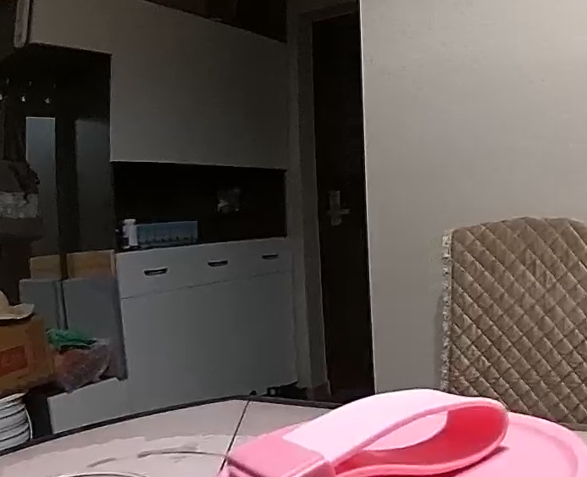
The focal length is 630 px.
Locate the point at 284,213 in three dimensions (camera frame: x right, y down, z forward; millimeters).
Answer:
(-51, -136, 3386)

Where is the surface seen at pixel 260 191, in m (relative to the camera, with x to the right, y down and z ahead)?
(-0.177, -0.248, 3.344)

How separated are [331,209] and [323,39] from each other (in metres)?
0.947

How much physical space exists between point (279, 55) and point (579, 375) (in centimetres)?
259.3

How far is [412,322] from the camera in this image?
147.5 cm

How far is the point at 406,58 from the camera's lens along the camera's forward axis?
4.825ft

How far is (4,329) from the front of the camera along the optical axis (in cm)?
199.7

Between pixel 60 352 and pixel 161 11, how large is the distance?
4.794ft

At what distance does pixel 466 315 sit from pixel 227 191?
215.4cm

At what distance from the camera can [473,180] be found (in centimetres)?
138.1

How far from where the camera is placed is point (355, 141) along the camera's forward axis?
3.262 metres

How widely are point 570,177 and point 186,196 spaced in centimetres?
207.2

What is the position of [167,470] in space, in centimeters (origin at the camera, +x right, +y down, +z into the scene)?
(-11.7, 19.9, 52.7)

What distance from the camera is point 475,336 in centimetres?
120.6

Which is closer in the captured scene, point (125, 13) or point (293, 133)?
point (125, 13)

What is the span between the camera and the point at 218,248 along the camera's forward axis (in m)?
2.846

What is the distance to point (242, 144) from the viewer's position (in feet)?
10.007

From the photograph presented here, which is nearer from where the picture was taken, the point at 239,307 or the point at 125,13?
the point at 125,13

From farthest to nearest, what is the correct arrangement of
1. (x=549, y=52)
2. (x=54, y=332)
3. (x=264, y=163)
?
(x=264, y=163) > (x=54, y=332) > (x=549, y=52)

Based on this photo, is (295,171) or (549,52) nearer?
(549,52)

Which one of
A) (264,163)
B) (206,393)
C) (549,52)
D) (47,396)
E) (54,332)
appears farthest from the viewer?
(264,163)

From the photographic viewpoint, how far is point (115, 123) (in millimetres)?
2431

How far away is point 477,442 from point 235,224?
315.2cm
